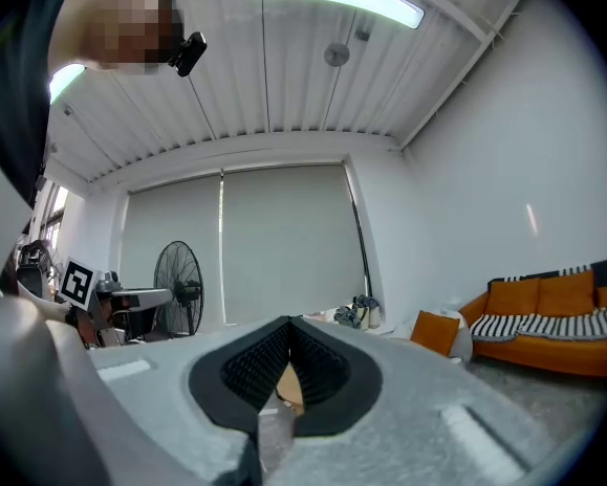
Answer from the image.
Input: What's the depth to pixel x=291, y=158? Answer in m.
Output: 1.95 m
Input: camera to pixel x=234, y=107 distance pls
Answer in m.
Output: 1.30 m
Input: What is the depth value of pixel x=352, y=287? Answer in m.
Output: 1.86 m
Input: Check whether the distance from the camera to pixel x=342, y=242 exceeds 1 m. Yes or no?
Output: yes
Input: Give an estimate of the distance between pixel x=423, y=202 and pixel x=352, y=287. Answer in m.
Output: 1.55 m
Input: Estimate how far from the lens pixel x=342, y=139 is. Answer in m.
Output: 1.91 m
